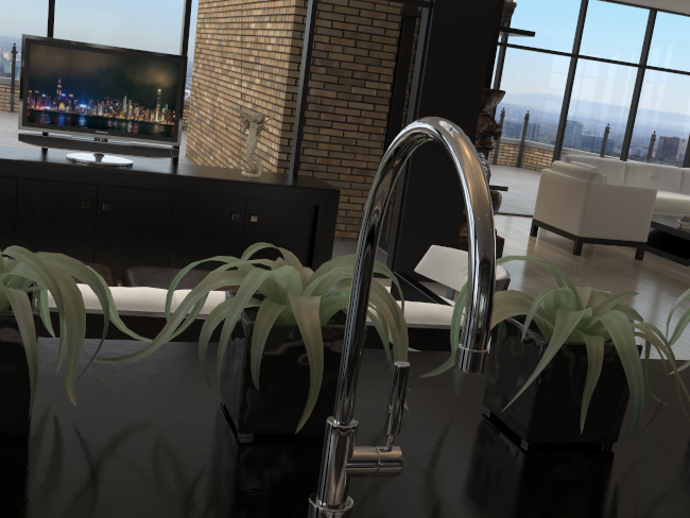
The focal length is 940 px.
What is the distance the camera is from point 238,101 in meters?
6.63

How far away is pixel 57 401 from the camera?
117 centimetres

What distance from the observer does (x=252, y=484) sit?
1007 millimetres

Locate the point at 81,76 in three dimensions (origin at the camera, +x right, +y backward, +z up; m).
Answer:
(-1.61, -5.84, 1.11)

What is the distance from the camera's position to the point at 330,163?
6.93 metres

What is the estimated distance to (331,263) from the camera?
3.95 ft

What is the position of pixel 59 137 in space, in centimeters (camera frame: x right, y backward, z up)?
(-176, -588, 75)

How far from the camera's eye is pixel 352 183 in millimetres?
7012

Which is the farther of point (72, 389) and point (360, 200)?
point (360, 200)

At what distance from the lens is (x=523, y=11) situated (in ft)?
37.2

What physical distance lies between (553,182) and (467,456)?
909cm

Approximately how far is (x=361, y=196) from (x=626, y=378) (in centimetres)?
587

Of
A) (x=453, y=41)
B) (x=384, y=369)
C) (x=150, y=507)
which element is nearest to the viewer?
(x=150, y=507)

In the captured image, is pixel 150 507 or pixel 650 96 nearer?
pixel 150 507

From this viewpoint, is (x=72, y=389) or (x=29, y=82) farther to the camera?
(x=29, y=82)

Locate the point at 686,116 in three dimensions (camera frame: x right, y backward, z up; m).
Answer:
(4.48, -12.33, 1.87)

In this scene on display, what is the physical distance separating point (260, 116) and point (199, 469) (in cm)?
529

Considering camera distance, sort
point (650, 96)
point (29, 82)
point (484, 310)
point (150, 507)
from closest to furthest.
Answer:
point (484, 310)
point (150, 507)
point (29, 82)
point (650, 96)

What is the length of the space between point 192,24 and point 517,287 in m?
3.20

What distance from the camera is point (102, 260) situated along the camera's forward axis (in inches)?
233

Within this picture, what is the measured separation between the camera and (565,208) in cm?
968

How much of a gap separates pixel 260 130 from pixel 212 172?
419 mm

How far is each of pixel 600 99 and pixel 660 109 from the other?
3.03 ft
